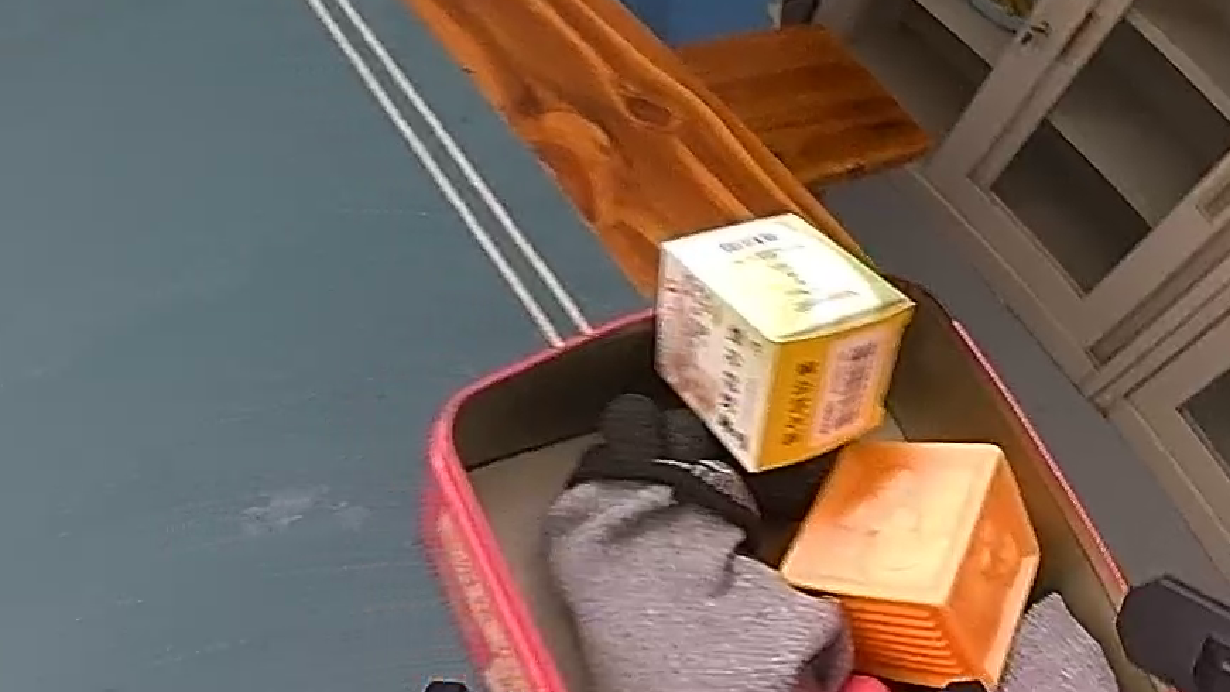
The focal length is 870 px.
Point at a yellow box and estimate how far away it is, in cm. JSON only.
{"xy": [774, 333], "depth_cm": 20.0}
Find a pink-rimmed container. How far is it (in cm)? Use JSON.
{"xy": [507, 441], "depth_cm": 25.3}
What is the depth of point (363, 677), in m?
0.233
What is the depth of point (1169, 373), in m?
1.291
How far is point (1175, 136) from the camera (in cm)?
136.4
